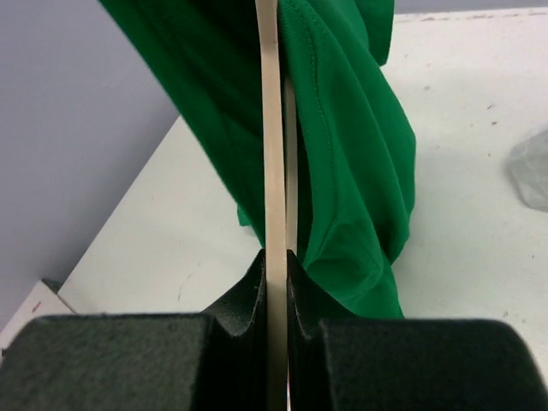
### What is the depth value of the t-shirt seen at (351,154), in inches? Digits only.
8

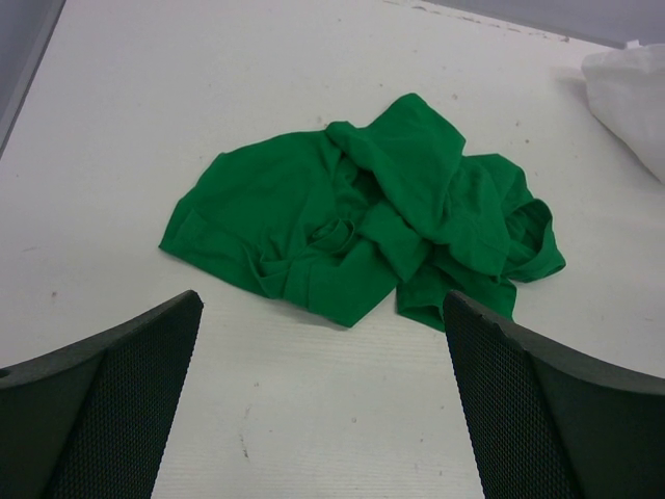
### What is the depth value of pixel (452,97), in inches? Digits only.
20

